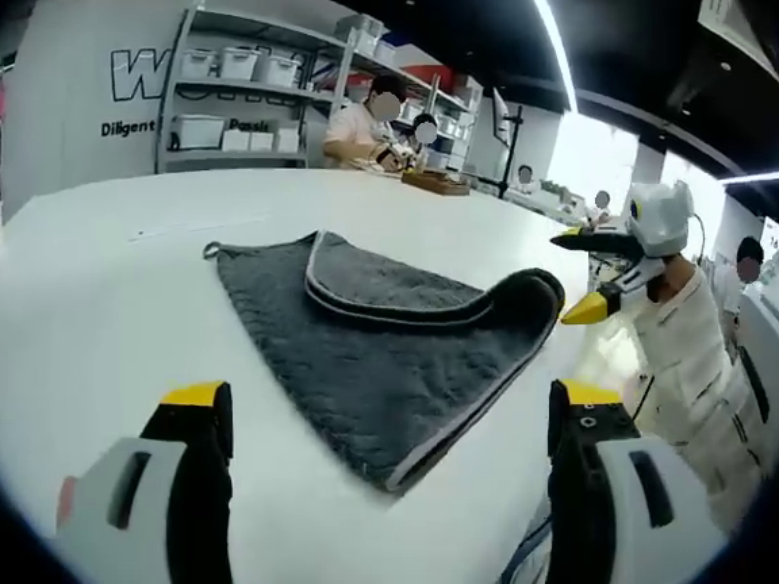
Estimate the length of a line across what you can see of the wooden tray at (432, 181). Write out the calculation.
Real size ≈ 36.0 cm
Edges: (405, 173), (468, 193)
Size in pixels = √((468 − 405)² + (193 − 173)²) = 66 px
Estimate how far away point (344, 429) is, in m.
0.172
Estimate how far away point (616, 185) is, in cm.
407.1
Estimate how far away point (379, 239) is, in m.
0.558
